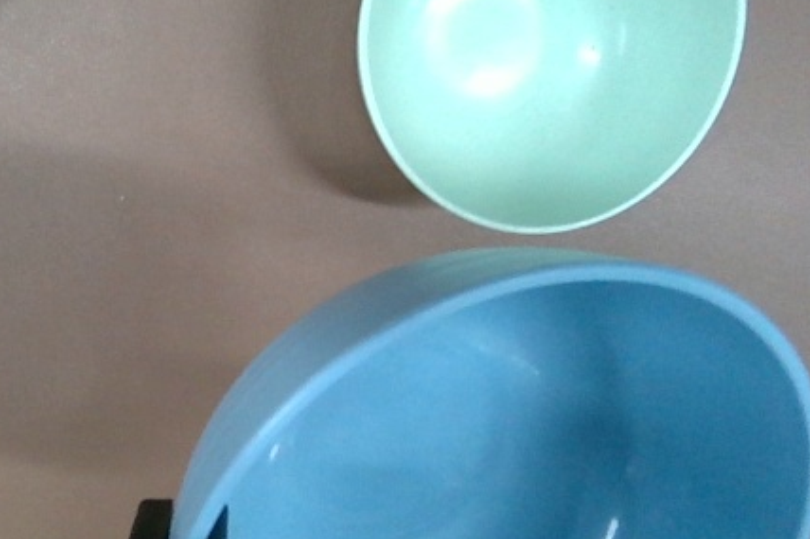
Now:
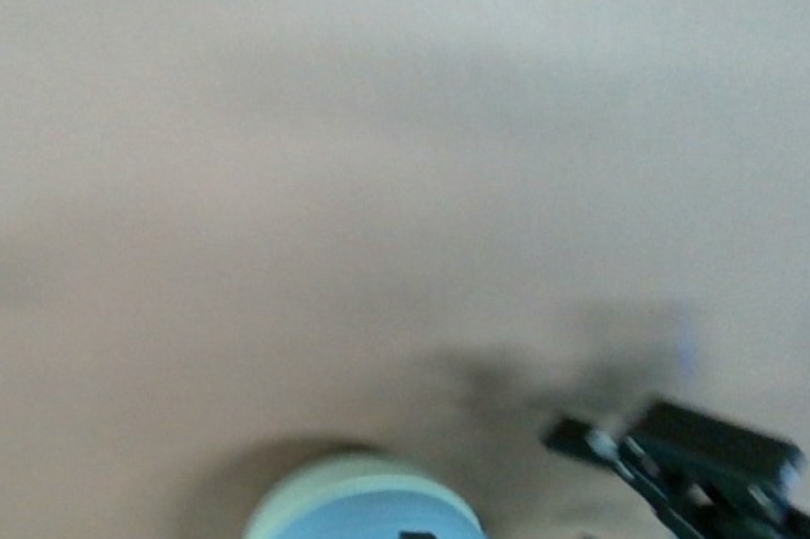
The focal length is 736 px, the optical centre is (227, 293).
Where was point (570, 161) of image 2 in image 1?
out of view
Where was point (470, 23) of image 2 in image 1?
out of view
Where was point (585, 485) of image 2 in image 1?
out of view
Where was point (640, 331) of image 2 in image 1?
out of view
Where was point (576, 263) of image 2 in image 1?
out of view
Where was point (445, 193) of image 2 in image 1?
out of view
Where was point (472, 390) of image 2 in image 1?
out of view
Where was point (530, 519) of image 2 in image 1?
out of view
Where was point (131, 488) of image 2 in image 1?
out of view
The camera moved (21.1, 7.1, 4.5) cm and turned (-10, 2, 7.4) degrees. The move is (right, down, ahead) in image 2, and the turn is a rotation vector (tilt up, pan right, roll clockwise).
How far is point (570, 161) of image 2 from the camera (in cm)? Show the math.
Same point in image 1: out of view, so can't triangulate
Depth ≈ 35.5 cm
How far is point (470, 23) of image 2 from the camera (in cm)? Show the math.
Same point in image 1: out of view, so can't triangulate
Depth ≈ 32.3 cm
